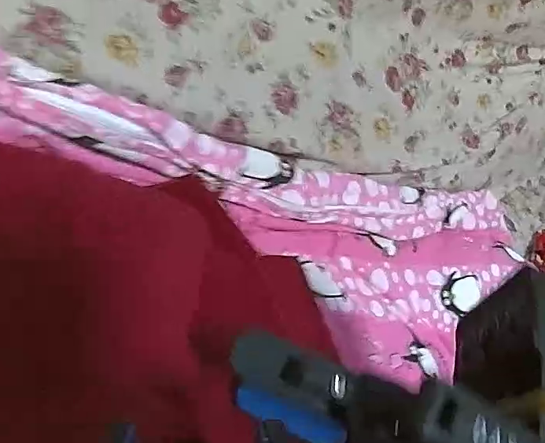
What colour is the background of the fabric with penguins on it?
Pink with pale spots

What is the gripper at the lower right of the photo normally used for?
It is used for grasping and holding objects.

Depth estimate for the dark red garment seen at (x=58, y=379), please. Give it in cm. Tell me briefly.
About 19.5 centimeters from the camera.

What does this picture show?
A dark red cloth and a pink penguin-patterned fabric lie on a pale floral sheet, with part of a dark gripper blurred in the foreground.

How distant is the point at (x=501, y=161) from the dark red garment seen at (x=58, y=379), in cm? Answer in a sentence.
It's about 57.0 centimeters.

